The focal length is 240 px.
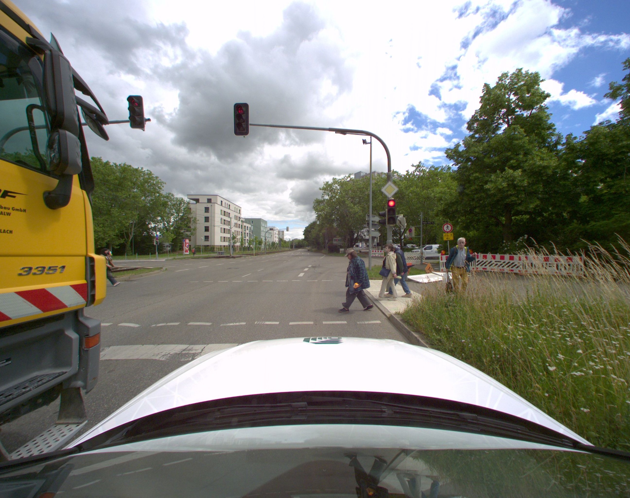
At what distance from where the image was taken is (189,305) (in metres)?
6.51

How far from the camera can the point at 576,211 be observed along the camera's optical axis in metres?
12.2

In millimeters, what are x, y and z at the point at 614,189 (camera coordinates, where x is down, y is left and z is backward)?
(-2498, -12854, -10283)

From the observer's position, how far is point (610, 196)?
10.4 m

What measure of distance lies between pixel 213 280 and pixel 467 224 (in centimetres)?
1912

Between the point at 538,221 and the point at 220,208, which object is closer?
the point at 538,221

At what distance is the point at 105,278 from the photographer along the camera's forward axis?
69.8 inches

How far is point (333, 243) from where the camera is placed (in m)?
55.4

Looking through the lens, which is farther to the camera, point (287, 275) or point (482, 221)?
point (482, 221)

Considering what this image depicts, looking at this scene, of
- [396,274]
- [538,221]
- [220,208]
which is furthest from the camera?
[220,208]

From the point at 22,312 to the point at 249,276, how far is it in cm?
1195

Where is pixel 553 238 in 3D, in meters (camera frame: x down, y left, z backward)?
(-0.49, -12.50, -12.60)

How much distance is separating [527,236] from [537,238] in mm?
587

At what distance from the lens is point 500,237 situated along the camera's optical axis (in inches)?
619

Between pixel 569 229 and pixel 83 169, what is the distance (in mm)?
18715

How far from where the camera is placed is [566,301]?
3465 millimetres

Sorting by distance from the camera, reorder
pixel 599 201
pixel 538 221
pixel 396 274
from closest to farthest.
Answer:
pixel 396 274, pixel 599 201, pixel 538 221

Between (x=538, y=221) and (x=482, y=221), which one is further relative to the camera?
(x=482, y=221)

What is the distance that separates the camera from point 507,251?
565 inches

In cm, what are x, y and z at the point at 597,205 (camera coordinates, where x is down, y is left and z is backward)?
(-200, -1354, -1149)

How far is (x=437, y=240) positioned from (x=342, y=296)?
1502 cm

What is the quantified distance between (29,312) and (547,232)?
711 inches

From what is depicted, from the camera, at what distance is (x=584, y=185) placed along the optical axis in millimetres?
12833
